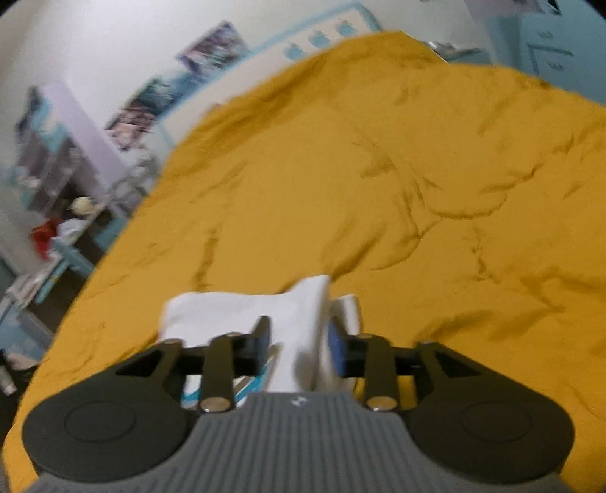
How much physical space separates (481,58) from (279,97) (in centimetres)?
97.6

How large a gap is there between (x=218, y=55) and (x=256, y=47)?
23.3cm

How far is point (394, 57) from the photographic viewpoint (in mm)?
872

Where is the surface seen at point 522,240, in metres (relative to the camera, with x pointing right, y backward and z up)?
(0.160, -0.162, 0.014)

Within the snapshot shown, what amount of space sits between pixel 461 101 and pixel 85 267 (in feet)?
5.094

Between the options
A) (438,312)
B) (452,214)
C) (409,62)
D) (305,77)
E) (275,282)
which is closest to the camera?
(438,312)

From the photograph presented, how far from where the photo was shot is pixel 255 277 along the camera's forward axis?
1.141ft

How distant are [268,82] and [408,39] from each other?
68.2 cm

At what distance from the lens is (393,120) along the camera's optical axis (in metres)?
0.478

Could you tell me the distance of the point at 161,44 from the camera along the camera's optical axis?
121.4cm

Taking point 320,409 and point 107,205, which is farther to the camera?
point 107,205

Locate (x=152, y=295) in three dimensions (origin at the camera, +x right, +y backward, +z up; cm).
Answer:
(-28.6, -48.6, -6.9)

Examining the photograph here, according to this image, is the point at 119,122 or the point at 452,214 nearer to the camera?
the point at 452,214

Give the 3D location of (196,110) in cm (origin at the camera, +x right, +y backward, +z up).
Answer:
(-65.1, -150.0, 91.0)

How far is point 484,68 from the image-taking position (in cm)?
48.1

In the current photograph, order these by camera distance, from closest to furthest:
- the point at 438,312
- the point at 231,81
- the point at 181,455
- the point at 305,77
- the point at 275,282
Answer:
1. the point at 181,455
2. the point at 438,312
3. the point at 275,282
4. the point at 305,77
5. the point at 231,81

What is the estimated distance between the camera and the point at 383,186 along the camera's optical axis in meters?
0.325

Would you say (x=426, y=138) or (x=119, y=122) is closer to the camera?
(x=426, y=138)

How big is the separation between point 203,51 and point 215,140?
674 millimetres

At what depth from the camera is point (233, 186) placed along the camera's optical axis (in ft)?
2.316

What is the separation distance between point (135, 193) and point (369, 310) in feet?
6.183

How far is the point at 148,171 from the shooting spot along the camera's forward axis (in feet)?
5.344

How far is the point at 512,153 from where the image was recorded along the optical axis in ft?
0.761
